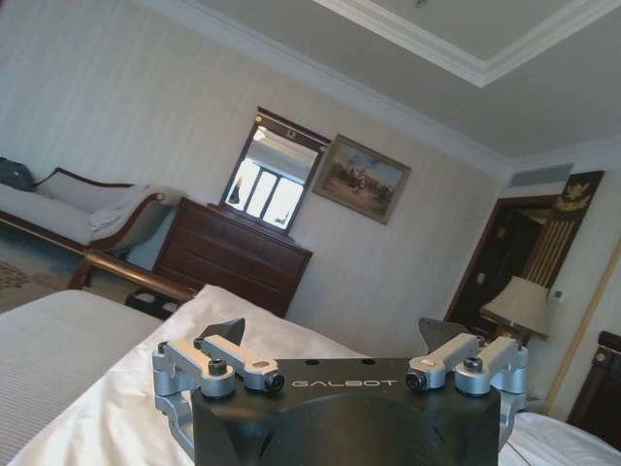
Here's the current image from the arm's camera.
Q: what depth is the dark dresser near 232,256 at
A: 3.161 m
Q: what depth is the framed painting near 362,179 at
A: 3.706 m
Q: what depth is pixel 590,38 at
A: 1.971 m
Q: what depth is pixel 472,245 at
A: 3.881 m
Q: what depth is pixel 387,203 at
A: 3.751 m
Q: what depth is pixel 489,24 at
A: 2.322 m
